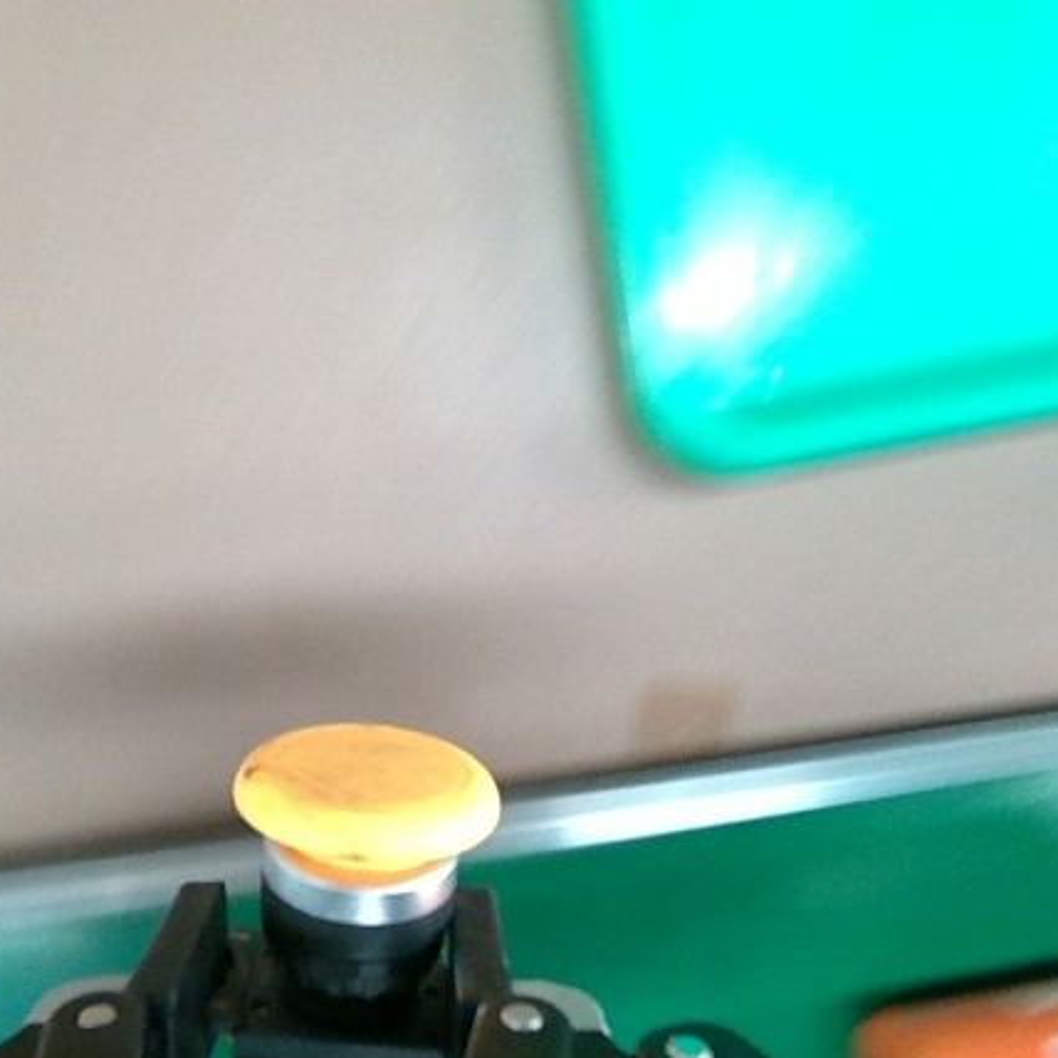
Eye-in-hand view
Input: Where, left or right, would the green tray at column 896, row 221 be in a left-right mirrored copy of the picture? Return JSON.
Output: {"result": "left"}
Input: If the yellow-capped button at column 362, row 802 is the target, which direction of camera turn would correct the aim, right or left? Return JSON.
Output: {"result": "left"}
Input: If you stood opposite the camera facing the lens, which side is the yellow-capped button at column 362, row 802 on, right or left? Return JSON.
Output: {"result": "right"}
